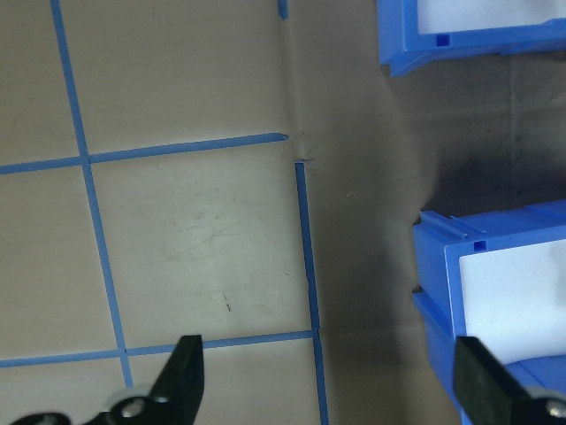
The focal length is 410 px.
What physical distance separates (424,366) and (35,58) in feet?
1.882

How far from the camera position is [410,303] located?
49.1cm

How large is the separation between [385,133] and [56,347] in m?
0.475

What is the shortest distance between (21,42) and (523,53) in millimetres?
543

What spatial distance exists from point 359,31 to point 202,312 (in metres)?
0.367

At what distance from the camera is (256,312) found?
0.496m

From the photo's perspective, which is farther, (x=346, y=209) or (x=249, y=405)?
(x=249, y=405)

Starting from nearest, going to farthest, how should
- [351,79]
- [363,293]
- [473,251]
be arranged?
[473,251]
[351,79]
[363,293]

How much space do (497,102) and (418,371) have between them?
12.97 inches

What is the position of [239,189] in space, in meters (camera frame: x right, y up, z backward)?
(-0.054, 0.027, -0.468)

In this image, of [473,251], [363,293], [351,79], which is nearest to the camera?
[473,251]

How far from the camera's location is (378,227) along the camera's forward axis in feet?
1.555

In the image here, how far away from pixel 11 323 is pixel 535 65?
0.679m

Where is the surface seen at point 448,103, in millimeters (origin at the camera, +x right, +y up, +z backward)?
(177, 120, -448)

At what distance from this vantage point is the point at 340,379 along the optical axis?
0.510m

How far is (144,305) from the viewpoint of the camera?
497mm

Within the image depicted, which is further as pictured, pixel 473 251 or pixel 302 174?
pixel 302 174

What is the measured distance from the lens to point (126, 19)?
437 mm

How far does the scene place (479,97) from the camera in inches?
17.56

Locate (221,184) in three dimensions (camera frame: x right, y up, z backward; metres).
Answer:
(-0.075, 0.032, -0.468)

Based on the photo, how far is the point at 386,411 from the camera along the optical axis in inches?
20.35

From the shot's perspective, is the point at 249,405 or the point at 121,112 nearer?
the point at 121,112

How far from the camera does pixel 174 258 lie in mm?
485
